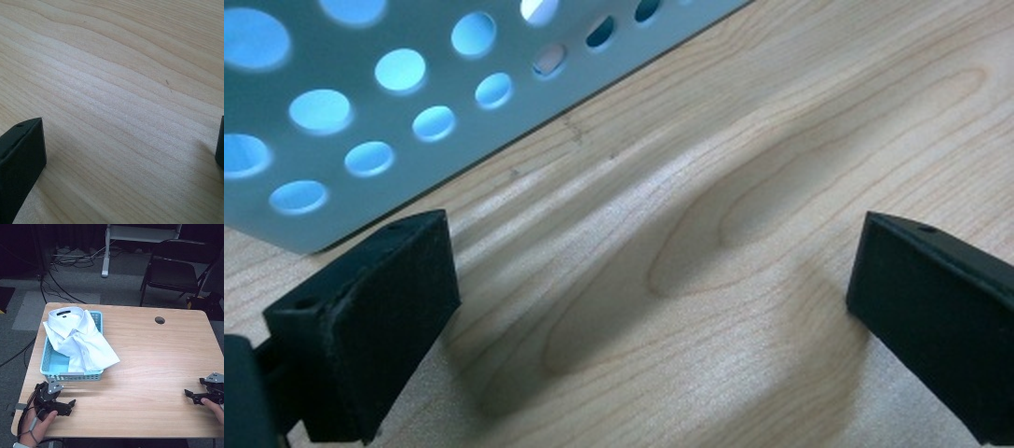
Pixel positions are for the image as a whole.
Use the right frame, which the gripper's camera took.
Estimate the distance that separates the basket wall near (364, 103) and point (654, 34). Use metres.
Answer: 0.081 metres
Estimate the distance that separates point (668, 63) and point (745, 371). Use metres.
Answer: 0.095 metres
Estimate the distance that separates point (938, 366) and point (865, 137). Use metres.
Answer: 0.074 metres
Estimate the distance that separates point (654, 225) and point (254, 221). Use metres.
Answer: 0.089 metres
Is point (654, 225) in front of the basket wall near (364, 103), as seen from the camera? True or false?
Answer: false
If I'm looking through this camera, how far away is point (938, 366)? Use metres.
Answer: 0.068 metres
